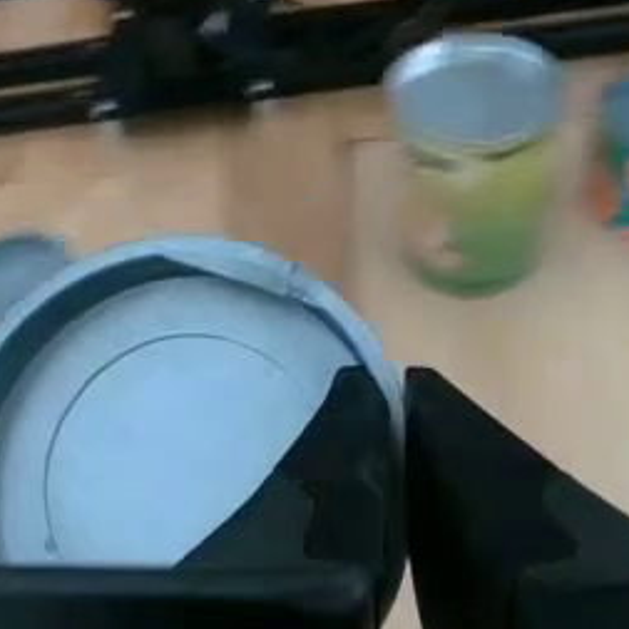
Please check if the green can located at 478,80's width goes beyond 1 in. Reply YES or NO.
YES.
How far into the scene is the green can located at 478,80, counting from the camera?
12.8 in.
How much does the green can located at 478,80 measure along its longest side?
4.5 in.
